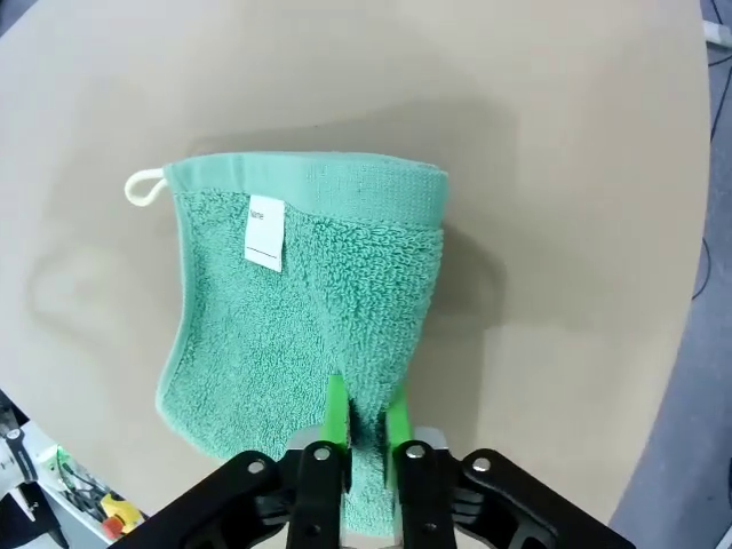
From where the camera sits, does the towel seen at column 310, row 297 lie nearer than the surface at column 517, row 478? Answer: no
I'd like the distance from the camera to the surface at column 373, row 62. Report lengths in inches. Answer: The depth is 7.0 in.
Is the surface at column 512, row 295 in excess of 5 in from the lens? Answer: yes
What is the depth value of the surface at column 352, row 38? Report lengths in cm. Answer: 17.8 cm, roughly.
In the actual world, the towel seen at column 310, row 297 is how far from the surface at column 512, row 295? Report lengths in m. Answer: Close to 0.090 m.
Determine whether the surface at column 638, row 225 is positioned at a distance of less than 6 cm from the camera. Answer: no
